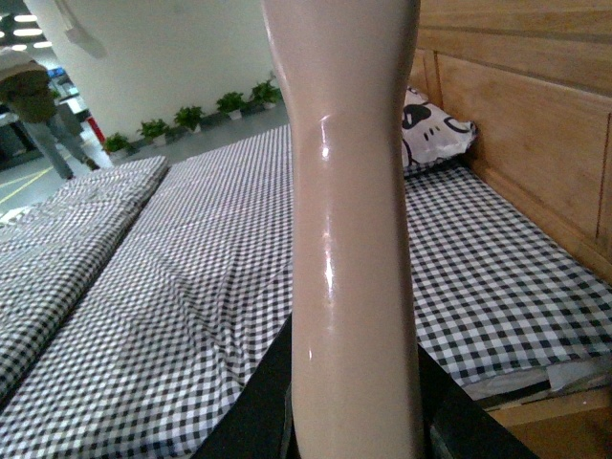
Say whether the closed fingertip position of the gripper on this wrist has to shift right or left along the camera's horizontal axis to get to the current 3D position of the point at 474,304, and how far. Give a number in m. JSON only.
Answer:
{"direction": "right", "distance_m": 0.239}

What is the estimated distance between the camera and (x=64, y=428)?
62.0 centimetres

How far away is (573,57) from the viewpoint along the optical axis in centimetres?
49.0

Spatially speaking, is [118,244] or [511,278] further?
[118,244]

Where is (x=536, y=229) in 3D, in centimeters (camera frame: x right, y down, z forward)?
(39.6, -0.9, 64.9)

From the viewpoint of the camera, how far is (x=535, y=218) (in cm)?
66.5

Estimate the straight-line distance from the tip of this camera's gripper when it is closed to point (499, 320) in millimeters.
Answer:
504

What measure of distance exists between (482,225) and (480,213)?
40 mm

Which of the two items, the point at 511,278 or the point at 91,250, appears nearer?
the point at 511,278

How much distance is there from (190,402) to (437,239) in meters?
0.702

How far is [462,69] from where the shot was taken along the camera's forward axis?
791 mm

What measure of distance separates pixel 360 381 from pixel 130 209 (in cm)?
143.7

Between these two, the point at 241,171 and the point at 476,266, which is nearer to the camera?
the point at 476,266

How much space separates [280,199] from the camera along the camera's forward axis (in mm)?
1114

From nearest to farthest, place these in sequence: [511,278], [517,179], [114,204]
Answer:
[511,278], [517,179], [114,204]

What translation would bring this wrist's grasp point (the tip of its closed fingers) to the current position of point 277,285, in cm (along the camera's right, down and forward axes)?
(-6.5, 8.0, 66.2)

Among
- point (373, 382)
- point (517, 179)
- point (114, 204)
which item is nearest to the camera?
point (373, 382)

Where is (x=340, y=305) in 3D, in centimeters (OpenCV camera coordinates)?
(0.6, 1.3, 7.1)

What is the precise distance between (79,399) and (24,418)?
0.105 metres

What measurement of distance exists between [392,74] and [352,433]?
0.075 m

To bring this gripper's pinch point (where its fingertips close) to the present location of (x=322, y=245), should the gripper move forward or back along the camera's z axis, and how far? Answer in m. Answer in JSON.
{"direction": "back", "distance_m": 0.024}

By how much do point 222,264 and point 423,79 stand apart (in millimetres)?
730

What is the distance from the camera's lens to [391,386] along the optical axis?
67mm

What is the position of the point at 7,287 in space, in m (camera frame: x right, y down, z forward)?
(-0.797, 0.142, 1.005)

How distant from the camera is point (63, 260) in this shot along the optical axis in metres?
1.050

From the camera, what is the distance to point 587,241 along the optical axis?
55.7 cm

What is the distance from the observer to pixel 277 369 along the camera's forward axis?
7.9cm
